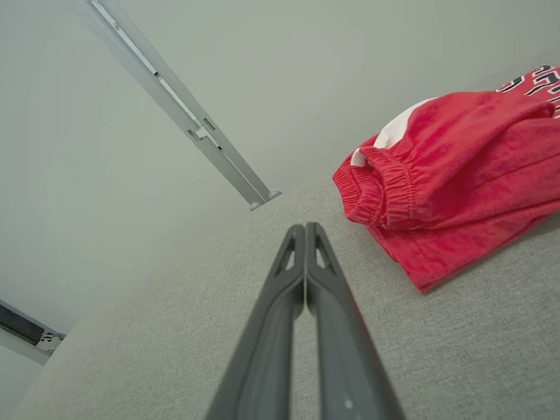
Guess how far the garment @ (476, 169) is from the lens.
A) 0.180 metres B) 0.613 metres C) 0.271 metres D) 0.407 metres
A) 0.180 metres
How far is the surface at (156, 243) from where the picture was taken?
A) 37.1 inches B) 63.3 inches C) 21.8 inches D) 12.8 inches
A) 37.1 inches
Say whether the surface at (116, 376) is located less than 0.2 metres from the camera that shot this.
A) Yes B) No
B) No
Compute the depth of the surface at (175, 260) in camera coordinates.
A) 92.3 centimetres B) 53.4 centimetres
B) 53.4 centimetres
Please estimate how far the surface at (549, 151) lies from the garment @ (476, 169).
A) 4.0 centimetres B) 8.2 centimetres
A) 4.0 centimetres
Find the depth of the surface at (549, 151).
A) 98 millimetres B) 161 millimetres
B) 161 millimetres
